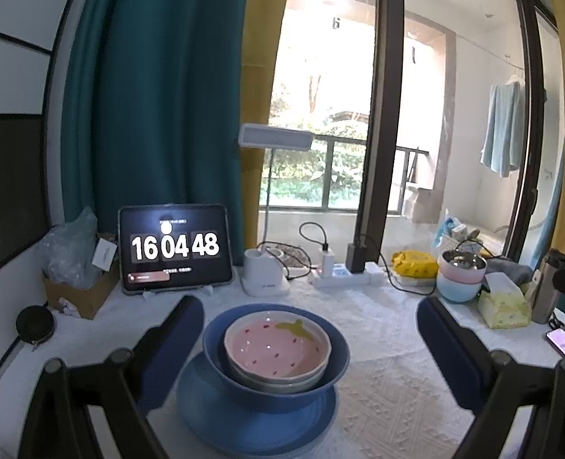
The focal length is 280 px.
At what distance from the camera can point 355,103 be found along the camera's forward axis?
1.978 metres

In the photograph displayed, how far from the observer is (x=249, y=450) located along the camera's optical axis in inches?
8.84

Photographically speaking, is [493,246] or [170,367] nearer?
[170,367]

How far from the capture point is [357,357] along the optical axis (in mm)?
402

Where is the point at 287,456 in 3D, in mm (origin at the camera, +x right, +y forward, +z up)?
(-1, 207, -229)

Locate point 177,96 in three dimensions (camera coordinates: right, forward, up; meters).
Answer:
(-0.226, 0.499, 0.276)

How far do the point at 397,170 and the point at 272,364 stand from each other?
8.006 feet

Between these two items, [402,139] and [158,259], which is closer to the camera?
[158,259]

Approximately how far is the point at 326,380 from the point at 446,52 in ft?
9.229

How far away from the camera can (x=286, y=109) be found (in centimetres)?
196.3

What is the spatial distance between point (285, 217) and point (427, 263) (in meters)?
1.604

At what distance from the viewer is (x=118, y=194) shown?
55.9cm

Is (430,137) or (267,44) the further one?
(430,137)

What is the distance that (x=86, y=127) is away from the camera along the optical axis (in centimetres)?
47.2

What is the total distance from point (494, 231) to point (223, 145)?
2.620 meters

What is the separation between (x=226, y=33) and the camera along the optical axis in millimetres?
431

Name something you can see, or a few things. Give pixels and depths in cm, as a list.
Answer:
- white tablecloth (399,405): 30.0 cm
- pink strawberry bowl (279,347): 34.1 cm
- blue plate (256,431): 25.1 cm
- blue bowl (283,398): 21.7 cm

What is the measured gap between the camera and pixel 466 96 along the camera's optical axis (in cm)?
196.2
